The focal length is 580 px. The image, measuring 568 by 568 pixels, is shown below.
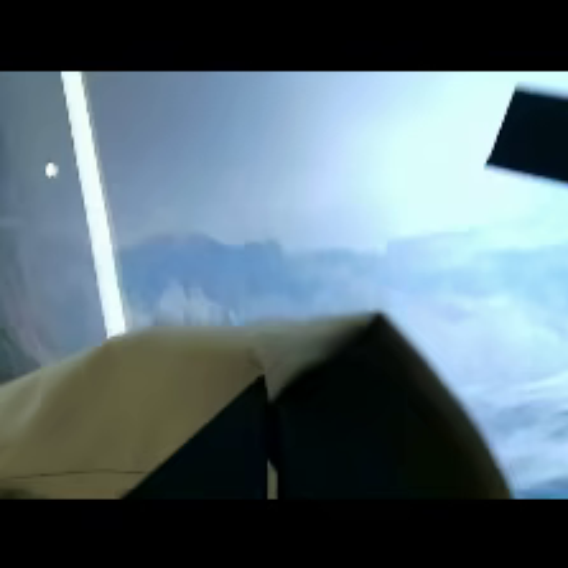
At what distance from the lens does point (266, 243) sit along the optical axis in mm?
298

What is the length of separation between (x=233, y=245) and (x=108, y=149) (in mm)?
113

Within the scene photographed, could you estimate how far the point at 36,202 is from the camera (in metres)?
0.398

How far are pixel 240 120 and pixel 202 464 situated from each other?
9.01 inches

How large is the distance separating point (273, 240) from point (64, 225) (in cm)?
16.6

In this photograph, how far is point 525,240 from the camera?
0.235 meters

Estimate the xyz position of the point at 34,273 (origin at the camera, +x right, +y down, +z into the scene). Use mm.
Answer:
(-176, -7, 404)

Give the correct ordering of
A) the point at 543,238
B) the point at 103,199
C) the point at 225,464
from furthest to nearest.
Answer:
the point at 103,199 → the point at 543,238 → the point at 225,464

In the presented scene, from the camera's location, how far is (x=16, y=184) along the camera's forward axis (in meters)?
0.409

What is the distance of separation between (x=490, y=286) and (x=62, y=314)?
277 millimetres

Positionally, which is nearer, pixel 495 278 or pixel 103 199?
pixel 495 278

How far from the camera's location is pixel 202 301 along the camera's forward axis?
1.053 ft

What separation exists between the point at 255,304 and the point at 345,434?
179 millimetres

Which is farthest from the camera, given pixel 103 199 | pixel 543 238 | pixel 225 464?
pixel 103 199

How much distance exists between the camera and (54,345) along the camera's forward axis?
1.292 ft

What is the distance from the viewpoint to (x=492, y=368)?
0.784 feet

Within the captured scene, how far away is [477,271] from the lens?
243 millimetres

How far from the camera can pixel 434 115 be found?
25.0 centimetres

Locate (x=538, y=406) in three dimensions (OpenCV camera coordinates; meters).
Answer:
(0.098, 0.048, 0.231)

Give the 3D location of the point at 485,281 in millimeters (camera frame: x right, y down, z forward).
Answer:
(81, -1, 241)

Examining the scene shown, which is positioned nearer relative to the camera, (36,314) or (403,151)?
(403,151)

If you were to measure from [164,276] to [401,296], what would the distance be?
14.3 centimetres

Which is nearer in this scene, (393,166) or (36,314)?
(393,166)
